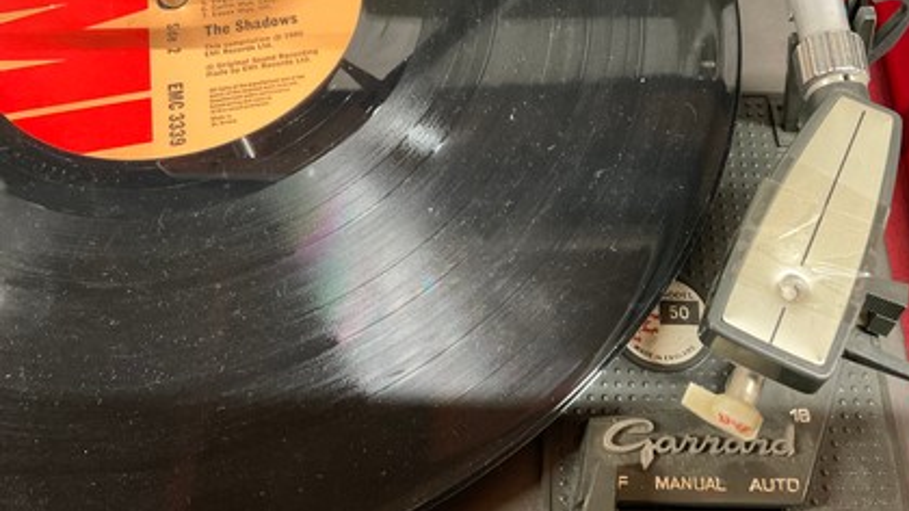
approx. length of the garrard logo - 4.8cm
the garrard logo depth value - 38.1cm
